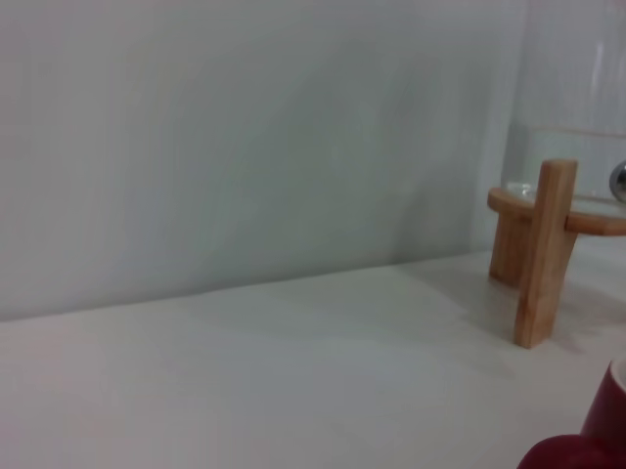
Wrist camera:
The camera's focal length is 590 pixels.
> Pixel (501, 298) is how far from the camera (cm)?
I'd estimate 54.9 cm.
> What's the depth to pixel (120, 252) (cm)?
Looks like 47.7 cm.
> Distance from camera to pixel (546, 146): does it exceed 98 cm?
no
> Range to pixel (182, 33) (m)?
0.451 m, roughly.
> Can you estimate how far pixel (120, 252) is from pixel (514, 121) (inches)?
Just about 13.4 in.
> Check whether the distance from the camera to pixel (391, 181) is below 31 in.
yes
